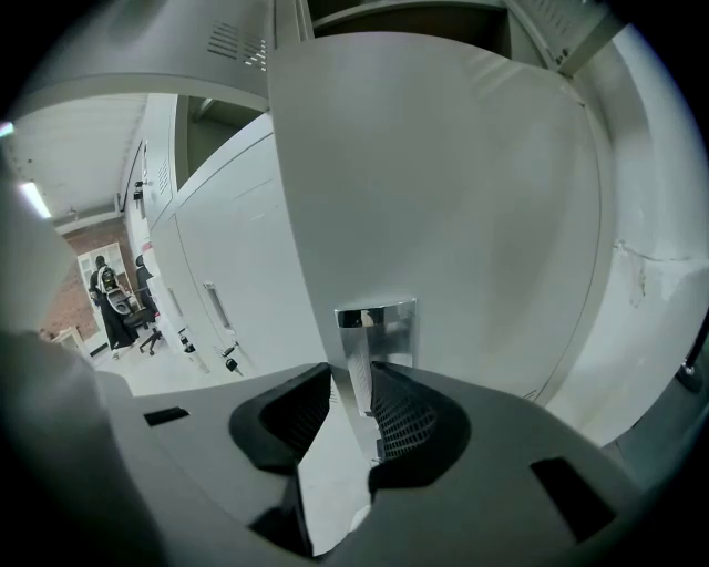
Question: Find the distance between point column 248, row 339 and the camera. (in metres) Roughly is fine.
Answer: 0.26 metres

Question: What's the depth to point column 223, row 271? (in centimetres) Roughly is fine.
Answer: 21 centimetres

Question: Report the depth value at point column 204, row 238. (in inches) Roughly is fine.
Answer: 8 inches

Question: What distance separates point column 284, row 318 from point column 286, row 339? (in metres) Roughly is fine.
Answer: 0.04 metres

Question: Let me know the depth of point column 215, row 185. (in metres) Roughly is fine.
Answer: 0.17 metres

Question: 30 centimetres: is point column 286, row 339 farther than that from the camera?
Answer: no

